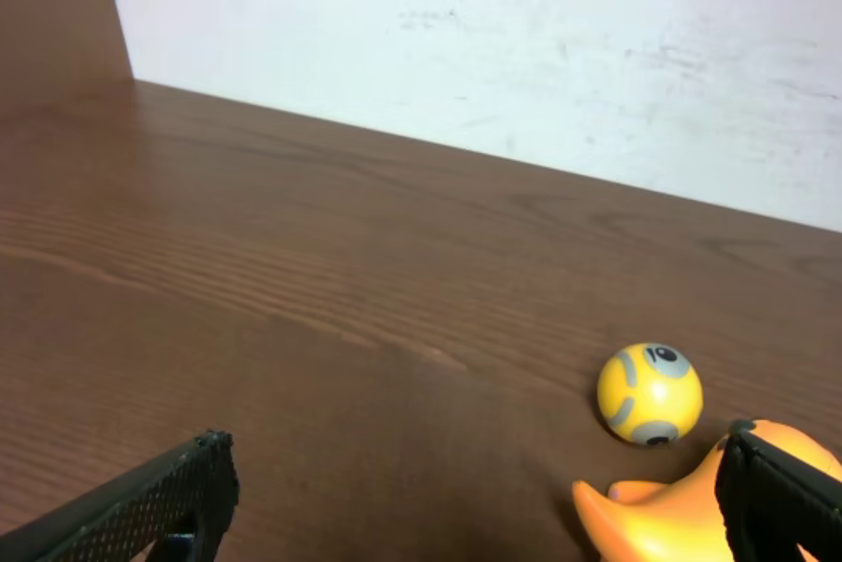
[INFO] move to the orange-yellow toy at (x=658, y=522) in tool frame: Right: 7.7 centimeters, down: 10.4 centimeters, forward: 6.9 centimeters
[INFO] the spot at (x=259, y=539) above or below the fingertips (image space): Below
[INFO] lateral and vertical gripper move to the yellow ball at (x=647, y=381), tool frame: Right: 9.7 centimeters, down: 9.7 centimeters
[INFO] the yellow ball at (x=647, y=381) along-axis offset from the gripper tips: 15.1 centimeters
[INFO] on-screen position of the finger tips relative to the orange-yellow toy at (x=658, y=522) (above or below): Above
